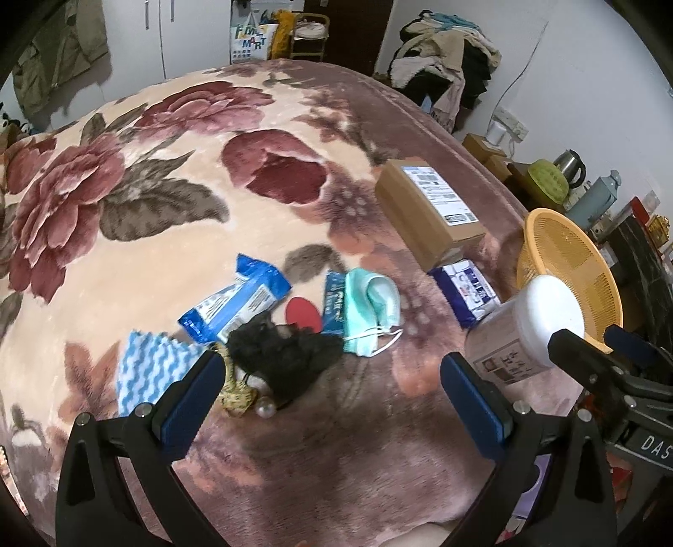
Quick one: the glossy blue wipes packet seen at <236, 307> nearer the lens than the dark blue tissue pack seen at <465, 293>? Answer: Yes
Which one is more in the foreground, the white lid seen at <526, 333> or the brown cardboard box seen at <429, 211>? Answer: The white lid
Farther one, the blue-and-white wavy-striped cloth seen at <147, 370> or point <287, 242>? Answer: Point <287, 242>
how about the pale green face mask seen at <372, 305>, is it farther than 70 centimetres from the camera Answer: No
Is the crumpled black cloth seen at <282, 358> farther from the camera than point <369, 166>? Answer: No
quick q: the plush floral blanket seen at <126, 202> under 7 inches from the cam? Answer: No
